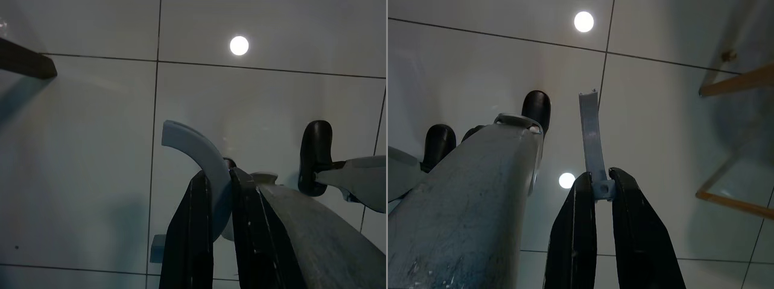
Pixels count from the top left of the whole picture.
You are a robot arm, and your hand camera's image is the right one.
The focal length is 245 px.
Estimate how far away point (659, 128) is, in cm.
66.6
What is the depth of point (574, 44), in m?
0.59
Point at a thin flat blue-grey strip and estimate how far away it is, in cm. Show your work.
Position in the image: (591, 132)
Edge pixels: (585, 93), (604, 199)
Size in the image = sqrt((604 - 585)^2 + (199 - 93)^2) = 108 px
Actual size: about 4.9 cm
Depth = focal length * actual size / size in the image = 245 * 4.9 / 108 = 11.1 cm
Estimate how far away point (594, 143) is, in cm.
11.3
